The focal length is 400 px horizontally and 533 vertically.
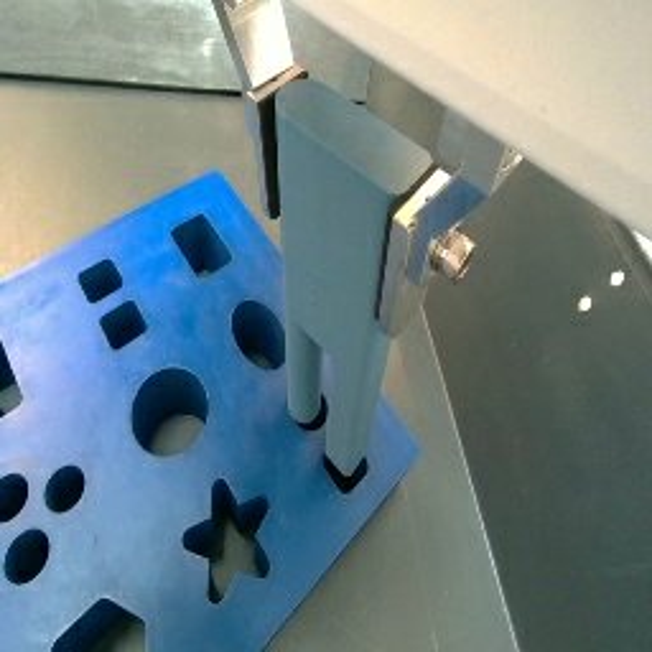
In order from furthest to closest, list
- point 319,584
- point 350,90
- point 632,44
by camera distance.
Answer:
1. point 350,90
2. point 319,584
3. point 632,44

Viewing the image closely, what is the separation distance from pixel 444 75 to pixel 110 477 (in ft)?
0.704

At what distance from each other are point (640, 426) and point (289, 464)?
0.187m

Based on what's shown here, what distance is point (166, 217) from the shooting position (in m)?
0.295

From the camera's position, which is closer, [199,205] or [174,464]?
[174,464]

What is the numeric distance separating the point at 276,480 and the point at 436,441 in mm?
141

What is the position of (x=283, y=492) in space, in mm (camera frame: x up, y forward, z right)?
(-70, 222, -19)

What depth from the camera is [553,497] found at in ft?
0.793

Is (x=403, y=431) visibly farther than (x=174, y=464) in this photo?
Yes

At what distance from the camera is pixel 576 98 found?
0.202 ft

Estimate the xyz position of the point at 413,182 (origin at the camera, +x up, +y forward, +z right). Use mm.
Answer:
(30, 111, 27)

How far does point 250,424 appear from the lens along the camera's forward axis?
0.236 meters

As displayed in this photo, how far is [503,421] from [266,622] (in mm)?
188

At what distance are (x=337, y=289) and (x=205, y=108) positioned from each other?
35.8 cm

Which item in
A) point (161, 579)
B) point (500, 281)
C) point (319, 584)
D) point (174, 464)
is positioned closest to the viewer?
point (161, 579)

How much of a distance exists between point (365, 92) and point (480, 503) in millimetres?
371

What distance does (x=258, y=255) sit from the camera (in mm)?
293

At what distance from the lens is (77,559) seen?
192mm

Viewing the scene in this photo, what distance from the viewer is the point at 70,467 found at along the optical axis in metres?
0.210

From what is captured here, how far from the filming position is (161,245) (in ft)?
0.926

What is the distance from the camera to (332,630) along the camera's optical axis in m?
0.240

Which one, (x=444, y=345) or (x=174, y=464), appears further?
(x=444, y=345)

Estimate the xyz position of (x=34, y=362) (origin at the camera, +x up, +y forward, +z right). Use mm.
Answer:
(-16, 230, -166)
